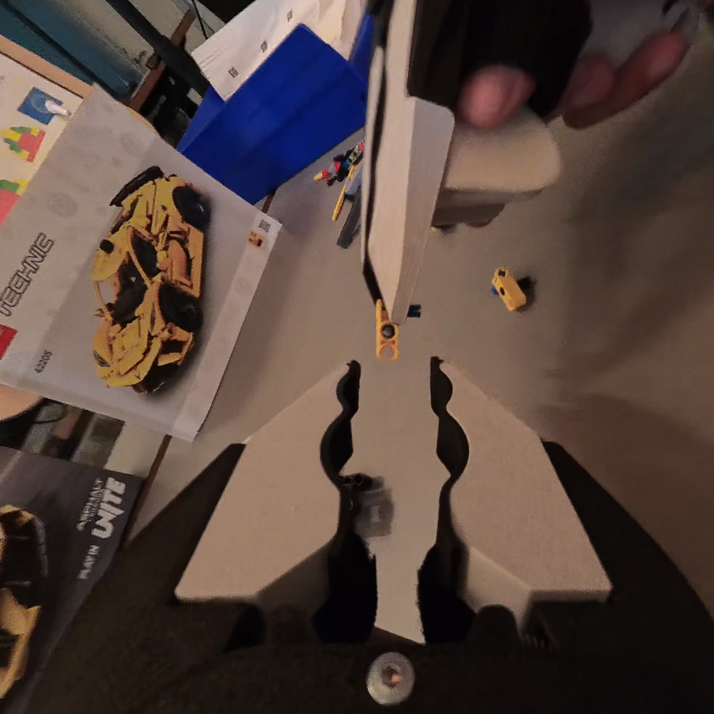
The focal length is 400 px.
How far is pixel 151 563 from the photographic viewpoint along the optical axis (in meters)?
0.07

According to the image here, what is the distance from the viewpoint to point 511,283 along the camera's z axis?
0.671ft

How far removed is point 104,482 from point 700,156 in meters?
0.52

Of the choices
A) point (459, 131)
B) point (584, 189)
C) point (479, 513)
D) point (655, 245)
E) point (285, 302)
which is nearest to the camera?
point (479, 513)

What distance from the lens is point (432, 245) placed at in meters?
0.29

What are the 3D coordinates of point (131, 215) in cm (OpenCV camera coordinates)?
(-20.2, -12.5, 41.1)

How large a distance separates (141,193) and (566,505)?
0.46 meters

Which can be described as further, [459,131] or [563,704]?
[459,131]

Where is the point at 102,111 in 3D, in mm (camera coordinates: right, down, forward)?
(-221, -213, 413)

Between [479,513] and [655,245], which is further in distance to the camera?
[655,245]

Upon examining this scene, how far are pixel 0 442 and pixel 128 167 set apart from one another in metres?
1.06

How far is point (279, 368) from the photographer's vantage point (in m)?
0.36

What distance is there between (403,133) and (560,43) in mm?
48

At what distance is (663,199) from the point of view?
0.18 metres

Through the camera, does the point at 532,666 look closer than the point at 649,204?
Yes

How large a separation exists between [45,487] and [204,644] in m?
0.43

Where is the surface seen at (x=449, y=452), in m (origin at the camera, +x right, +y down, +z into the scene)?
(0.026, 0.027, 0.104)

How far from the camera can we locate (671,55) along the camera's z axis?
5.50 inches

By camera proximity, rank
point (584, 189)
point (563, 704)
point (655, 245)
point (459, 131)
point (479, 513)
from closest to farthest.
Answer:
1. point (563, 704)
2. point (479, 513)
3. point (459, 131)
4. point (655, 245)
5. point (584, 189)

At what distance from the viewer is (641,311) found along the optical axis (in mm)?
161

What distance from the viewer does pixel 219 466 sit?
89 millimetres

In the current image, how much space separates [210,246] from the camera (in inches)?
17.80

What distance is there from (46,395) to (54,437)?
1744 millimetres
